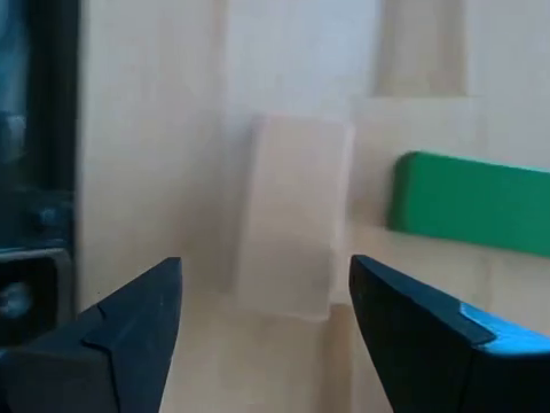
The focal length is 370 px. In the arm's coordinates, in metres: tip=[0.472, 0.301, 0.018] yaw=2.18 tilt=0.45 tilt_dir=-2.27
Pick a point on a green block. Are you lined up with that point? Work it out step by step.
Green block: at (465, 200)
Going straight down, the gripper lands at: (271, 269)
Offset right in the picture: about 0.057 m
Offset up in the picture: about 0.020 m
Picture right, in the arm's axes = (cos(yaw), sin(yaw)) = (cos(2.18), sin(2.18)) = (-0.572, 0.820)
Picture up, in the arm's axes = (-sin(yaw), cos(yaw)) = (-0.820, -0.572)
Move = offset right * picture right + offset up * picture up = 0.057 * (-0.572, 0.820) + 0.020 * (-0.820, -0.572) = (-0.049, 0.035) m
Target = tip + move = (0.472, 0.301) + (-0.049, 0.035) = (0.423, 0.336) m
Length of the move = sqrt((-0.049)^2 + 0.035^2) = 0.060 m
Lined up (within 0.02 m)? 0.060 >= 0.02, so no
